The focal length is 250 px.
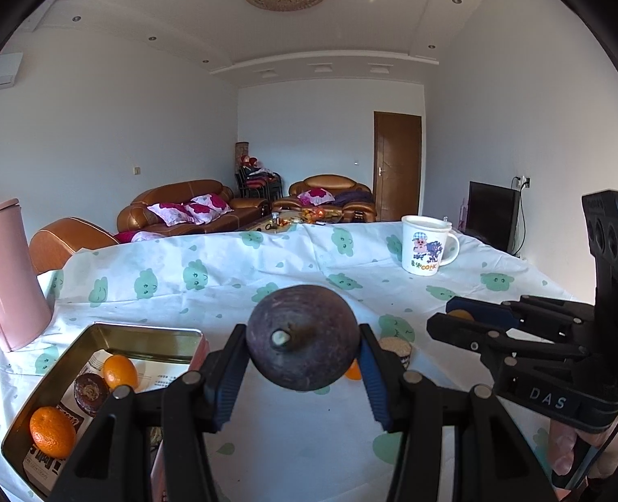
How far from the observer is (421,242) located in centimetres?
40.4

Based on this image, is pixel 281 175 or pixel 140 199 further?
pixel 281 175

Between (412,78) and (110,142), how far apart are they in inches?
181.53

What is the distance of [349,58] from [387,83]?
1.049 meters

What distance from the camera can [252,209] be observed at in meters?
3.333

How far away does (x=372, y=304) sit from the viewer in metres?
0.327

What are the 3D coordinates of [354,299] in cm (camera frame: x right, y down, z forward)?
(6.1, 6.5, 32.5)

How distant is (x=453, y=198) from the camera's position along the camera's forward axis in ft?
8.996

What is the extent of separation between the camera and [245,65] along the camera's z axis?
3.084 m

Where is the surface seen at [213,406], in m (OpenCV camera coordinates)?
(-0.030, 0.048, 0.062)

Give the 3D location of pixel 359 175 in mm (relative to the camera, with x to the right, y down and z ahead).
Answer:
(888, -1340, 4208)

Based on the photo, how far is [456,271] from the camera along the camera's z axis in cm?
41.8

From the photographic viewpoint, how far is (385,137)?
3.944 metres

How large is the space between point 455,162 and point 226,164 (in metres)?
3.666

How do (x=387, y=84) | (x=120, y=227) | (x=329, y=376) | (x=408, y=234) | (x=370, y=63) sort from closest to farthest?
(x=329, y=376) → (x=408, y=234) → (x=120, y=227) → (x=370, y=63) → (x=387, y=84)

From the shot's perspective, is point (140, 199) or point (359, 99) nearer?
point (140, 199)

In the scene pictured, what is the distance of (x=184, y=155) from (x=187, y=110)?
0.726 meters

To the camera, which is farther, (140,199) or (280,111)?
(280,111)

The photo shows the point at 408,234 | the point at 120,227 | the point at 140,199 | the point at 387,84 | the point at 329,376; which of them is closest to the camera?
the point at 329,376

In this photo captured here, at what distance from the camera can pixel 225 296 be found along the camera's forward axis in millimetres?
343

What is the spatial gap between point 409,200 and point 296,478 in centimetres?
457.4

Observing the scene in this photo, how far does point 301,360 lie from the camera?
85 millimetres

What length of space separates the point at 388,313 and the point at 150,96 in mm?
3452
